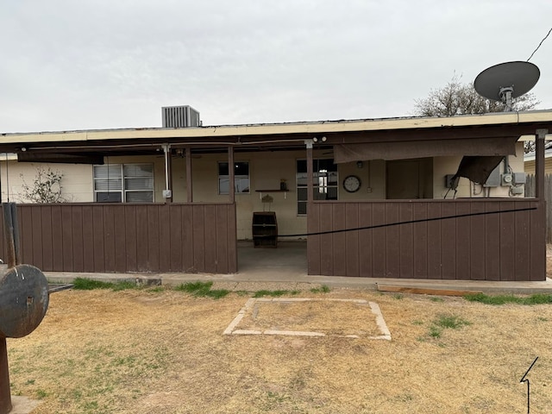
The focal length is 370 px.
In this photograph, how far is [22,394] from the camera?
257 centimetres

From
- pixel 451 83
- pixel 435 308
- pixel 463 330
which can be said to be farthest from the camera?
pixel 451 83

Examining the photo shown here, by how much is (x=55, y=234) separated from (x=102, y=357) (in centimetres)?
388

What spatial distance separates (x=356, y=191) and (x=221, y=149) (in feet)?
11.4

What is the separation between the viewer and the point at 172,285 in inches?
220

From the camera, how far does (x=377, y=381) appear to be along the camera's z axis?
2676mm

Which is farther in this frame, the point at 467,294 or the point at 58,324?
the point at 467,294

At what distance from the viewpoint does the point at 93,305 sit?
477 cm

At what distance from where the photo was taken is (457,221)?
17.4 ft

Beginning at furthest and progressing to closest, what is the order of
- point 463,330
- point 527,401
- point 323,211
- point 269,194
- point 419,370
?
point 269,194 → point 323,211 → point 463,330 → point 419,370 → point 527,401

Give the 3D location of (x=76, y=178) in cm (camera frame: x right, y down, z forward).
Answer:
(-527, -74, 974)

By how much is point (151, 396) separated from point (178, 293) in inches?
109

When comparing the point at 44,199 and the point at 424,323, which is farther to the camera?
the point at 44,199

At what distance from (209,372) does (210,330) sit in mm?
895

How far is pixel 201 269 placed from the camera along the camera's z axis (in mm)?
5930

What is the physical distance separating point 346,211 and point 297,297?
1.53 meters

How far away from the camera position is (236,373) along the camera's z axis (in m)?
2.84

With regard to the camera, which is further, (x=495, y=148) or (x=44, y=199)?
(x=44, y=199)

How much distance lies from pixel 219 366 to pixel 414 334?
189 centimetres

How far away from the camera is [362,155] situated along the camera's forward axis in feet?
18.0

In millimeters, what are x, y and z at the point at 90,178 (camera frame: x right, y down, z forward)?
(-4867, -757, 9672)

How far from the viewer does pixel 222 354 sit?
3205mm

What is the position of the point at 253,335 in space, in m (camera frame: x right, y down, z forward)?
(-0.22, 1.25, 3.61)
